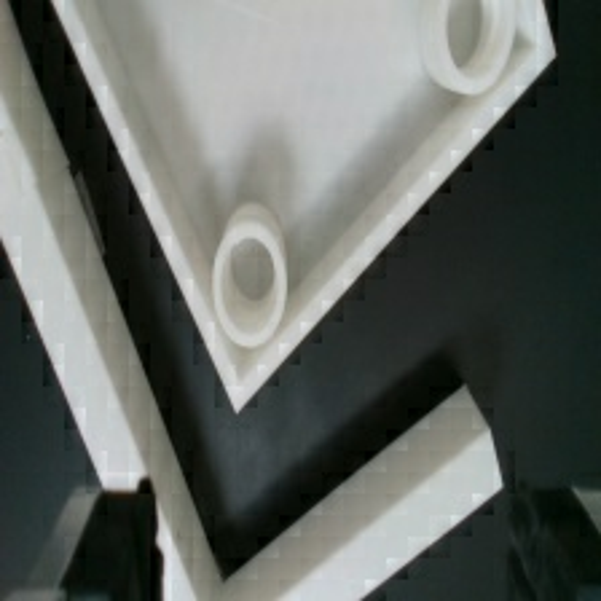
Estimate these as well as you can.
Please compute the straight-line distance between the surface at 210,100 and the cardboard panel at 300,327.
Not in this picture.

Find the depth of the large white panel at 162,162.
About 194 millimeters.

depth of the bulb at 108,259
Not in view.

